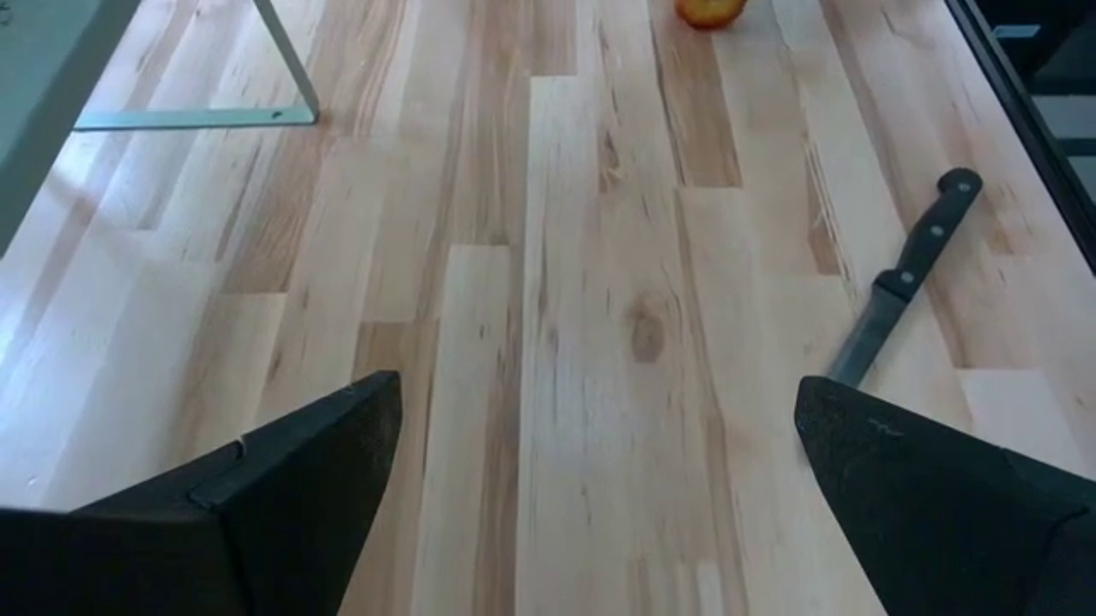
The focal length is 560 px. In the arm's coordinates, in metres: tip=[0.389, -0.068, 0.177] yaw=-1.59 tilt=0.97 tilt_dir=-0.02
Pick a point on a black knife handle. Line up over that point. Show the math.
Black knife handle: at (961, 182)
Where the gripper would land: (576, 573)
Gap right in the image ~ 0.231 m
Gap up in the image ~ 0.204 m
Image right, in the arm's axes = (cos(yaw), sin(yaw)) = (cos(-1.59), sin(-1.59)) = (-0.019, -1.000)
Image up, in the arm's axes = (-sin(yaw), cos(yaw)) = (1.000, -0.019)
Move = gap right * image right + gap up * image up = 0.231 * (-0.019, -1.000) + 0.204 * (1.000, -0.019) = (0.200, -0.235) m
New position = tip + move = (0.389, -0.068) + (0.200, -0.235) = (0.589, -0.303) m
Distance to move = sqrt(0.200**2 + (-0.235)**2) = 0.309 m
Already lined up (within 0.02 m)? 0.309 >= 0.02, so no
